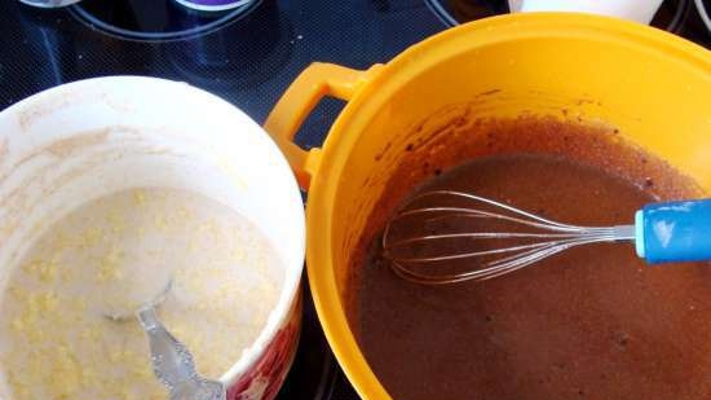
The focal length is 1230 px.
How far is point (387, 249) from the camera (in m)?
0.708
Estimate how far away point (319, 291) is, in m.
0.580
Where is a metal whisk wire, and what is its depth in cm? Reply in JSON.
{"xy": [509, 255], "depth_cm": 70.4}
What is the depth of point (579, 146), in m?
0.740
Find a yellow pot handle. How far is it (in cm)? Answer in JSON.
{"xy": [304, 106], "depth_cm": 62.9}
